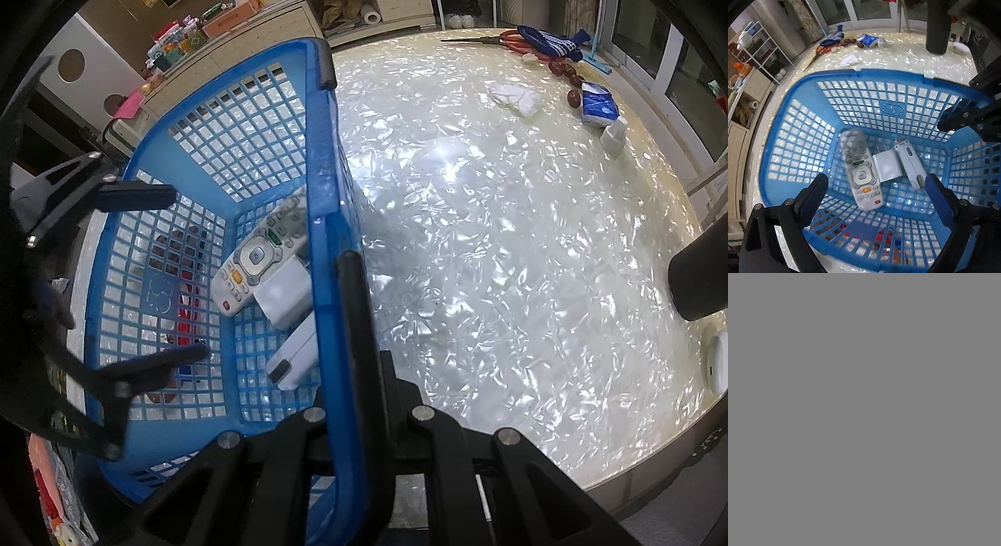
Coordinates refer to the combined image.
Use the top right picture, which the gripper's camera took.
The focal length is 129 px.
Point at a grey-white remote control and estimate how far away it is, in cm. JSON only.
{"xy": [860, 170], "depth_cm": 19.3}
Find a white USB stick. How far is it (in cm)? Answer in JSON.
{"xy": [909, 164], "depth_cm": 19.9}
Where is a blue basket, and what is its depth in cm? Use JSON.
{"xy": [783, 130], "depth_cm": 13.6}
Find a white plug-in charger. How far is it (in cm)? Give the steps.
Location: (886, 167)
Opposite edges: (883, 151), (891, 179)
Apparent size = sqrt((891 - 883)^2 + (179 - 151)^2) = 29 px
Real size ≈ 4.5 cm
Distance = focal length * real size / apparent size = 129 * 4.5 / 29 = 20.0 cm
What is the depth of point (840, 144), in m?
0.217
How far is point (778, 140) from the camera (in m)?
0.131
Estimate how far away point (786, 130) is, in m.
0.141
